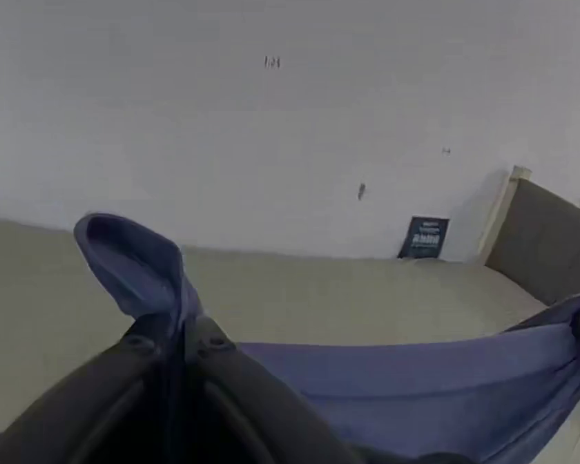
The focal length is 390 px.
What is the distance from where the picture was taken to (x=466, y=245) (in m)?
1.38

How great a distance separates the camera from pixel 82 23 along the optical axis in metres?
0.63

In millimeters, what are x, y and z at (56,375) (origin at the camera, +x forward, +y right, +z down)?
(459, -305, 217)

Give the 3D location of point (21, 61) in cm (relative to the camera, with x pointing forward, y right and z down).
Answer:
(61.7, -54.6, -34.7)

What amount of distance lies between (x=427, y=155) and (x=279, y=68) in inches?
21.05

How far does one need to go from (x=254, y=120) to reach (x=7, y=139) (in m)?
0.57

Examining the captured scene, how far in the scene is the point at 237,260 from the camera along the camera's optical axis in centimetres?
92.8

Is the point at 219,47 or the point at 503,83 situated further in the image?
the point at 503,83

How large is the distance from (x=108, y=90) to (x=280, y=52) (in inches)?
15.65

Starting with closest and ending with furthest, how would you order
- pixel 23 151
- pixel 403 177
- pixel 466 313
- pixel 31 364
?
pixel 31 364 < pixel 23 151 < pixel 466 313 < pixel 403 177

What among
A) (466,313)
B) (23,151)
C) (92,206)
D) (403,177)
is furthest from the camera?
(403,177)

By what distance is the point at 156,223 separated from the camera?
90.1cm

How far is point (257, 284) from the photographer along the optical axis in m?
0.86

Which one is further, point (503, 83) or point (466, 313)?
point (503, 83)

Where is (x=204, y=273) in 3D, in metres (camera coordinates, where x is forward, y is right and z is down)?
(0.829, -0.181, 0.092)

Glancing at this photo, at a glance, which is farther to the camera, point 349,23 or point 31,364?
point 349,23

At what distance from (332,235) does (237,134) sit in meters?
0.41

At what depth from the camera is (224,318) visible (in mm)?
715

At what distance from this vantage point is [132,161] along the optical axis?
2.661 feet

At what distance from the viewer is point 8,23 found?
0.57m

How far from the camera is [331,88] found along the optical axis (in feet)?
2.98

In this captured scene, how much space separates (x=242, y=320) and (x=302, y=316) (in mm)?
131

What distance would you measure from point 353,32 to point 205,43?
367mm
